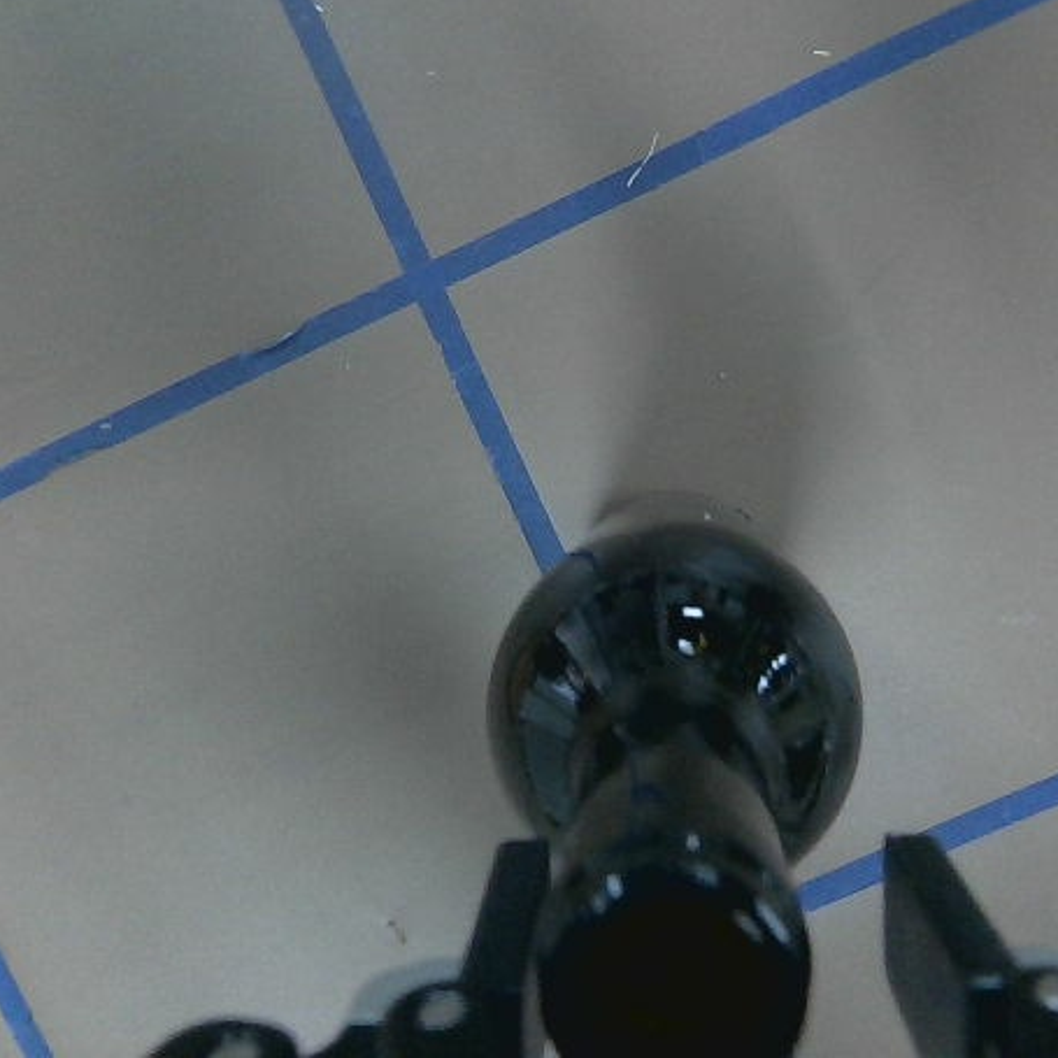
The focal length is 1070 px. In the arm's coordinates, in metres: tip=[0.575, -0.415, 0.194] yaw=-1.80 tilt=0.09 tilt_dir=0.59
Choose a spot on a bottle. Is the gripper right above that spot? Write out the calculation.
Bottle: at (668, 708)
Spot straight below the gripper: (717, 896)
Gap right in the picture ≈ -0.007 m
Gap up in the picture ≈ 0.025 m
Picture right, in the arm's axes = (cos(yaw), sin(yaw)) = (cos(-1.80), sin(-1.80)) = (-0.227, -0.974)
Picture up, in the arm's axes = (-sin(yaw), cos(yaw)) = (0.974, -0.227)
Move = gap right × picture right + gap up × picture up = -0.007 × (-0.227, -0.974) + 0.025 × (0.974, -0.227) = (0.026, 0.001) m
Goal = tip + move = (0.575, -0.415) + (0.026, 0.001) = (0.601, -0.414) m
Length of the move = √(0.026² + 0.001²) = 0.026 m
Lined up (within 0.02 m)? 0.026 ≥ 0.02, so no
